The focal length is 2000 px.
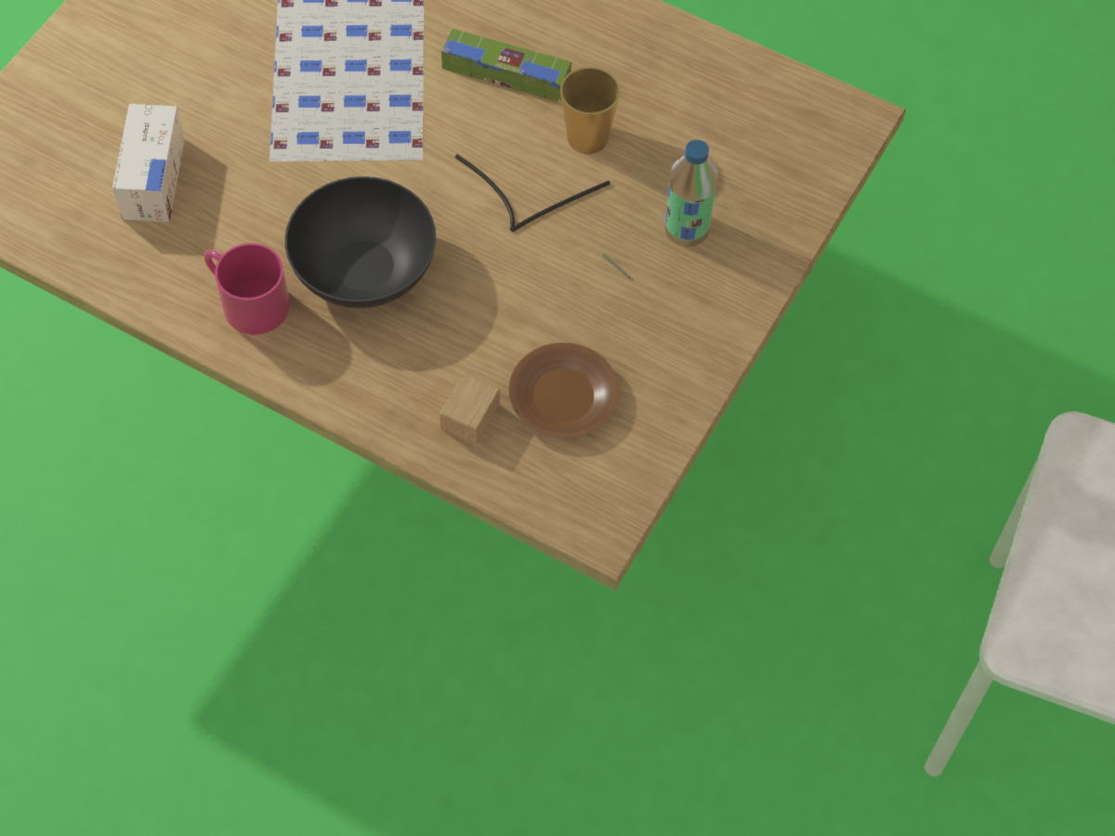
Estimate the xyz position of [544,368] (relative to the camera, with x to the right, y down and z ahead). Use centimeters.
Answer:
(-1.7, -6.4, 258.5)

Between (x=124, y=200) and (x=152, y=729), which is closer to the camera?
(x=124, y=200)

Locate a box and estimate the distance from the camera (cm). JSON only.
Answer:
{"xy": [505, 64], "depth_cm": 278.7}

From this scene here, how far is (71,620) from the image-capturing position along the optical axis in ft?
10.455

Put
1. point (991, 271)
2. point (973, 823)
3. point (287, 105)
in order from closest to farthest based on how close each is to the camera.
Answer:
point (287, 105)
point (973, 823)
point (991, 271)

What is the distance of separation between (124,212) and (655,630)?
1090mm

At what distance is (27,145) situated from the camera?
275.4cm

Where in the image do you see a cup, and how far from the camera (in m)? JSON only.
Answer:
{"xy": [589, 108], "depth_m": 2.764}

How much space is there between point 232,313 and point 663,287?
566 millimetres

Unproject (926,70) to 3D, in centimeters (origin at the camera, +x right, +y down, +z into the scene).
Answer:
(69.4, -65.4, 376.3)

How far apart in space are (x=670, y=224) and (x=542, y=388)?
11.58 inches

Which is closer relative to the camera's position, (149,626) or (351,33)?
(351,33)

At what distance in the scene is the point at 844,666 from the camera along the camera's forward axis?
10.404ft

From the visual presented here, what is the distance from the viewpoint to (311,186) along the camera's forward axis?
2728 mm

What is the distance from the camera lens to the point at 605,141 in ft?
9.032

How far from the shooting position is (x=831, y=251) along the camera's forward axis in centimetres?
355.9

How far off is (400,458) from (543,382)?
0.211 metres

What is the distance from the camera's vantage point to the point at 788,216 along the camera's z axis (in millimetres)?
2717

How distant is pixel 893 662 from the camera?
317.6cm
